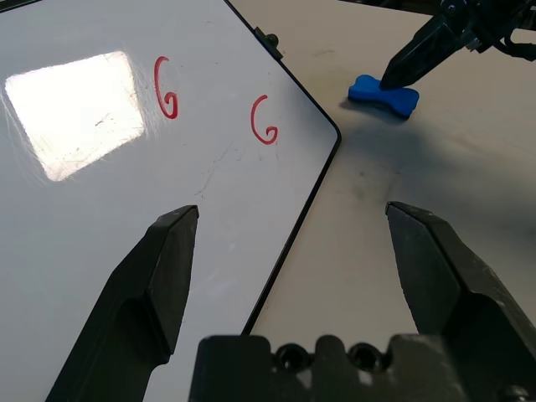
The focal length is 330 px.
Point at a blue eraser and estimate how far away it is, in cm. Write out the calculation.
Pixel: (403, 100)
Edges: (354, 85), (416, 106)
Apparent size = √((416 − 354)² + (106 − 85)²) = 65 px
Physical size ≈ 6.9 cm
Distance from the camera = focal length × physical size ÷ apparent size = 330 × 6.9 ÷ 65 = 35.0 cm
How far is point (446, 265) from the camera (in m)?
0.083
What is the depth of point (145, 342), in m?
0.081
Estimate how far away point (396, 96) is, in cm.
34.5
